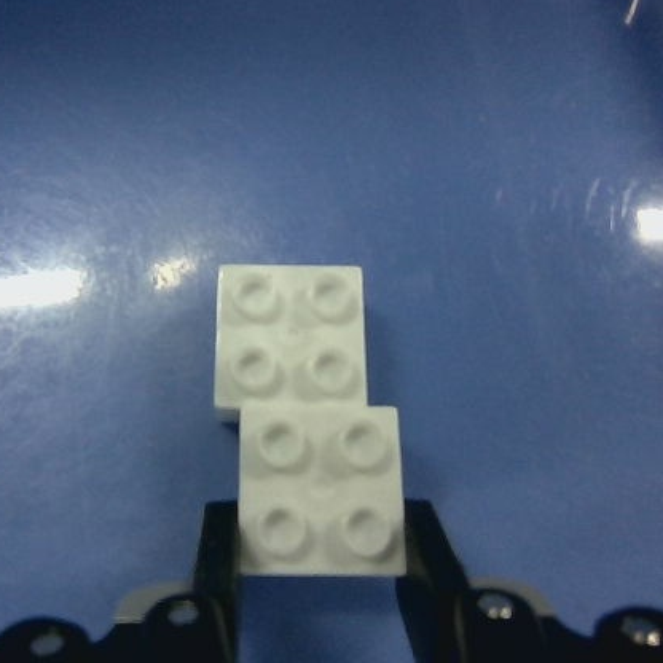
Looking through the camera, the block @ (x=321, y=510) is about 14.2 centimeters away.
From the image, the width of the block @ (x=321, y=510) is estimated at 3.1 centimeters.
